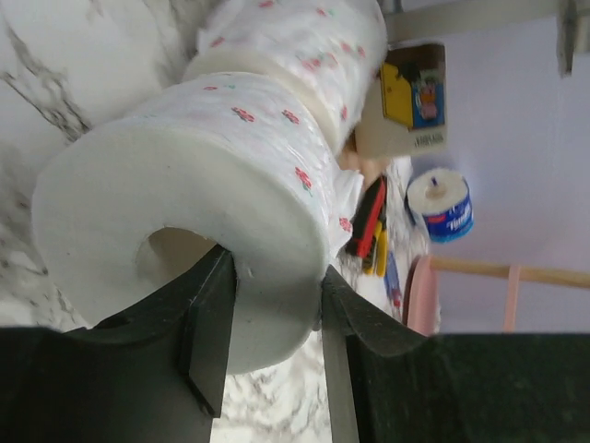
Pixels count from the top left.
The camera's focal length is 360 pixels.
How far from the camera would you say the spot at pixel (299, 383) is?
Answer: Somewhere near 0.410 meters.
Could you estimate how far the spot at pixel (248, 270) is from the camera?
Answer: Around 0.129 meters.
Would the spot at pixel (227, 18) be farther from the viewpoint than the spot at pixel (277, 351)? True or false?
Answer: true
Find the distance between the spot at pixel (277, 351) and the spot at pixel (564, 112).
Answer: That's roughly 0.609 meters.
What distance is the spot at pixel (302, 376) from the camera at?
Answer: That's 0.416 meters.
What depth would a depth sensor at the camera report for the spot at pixel (564, 112)?
Answer: About 0.537 meters.
How far do you reckon the spot at pixel (227, 18) is from the spot at pixel (573, 114)?
Answer: I'd say 0.559 meters.
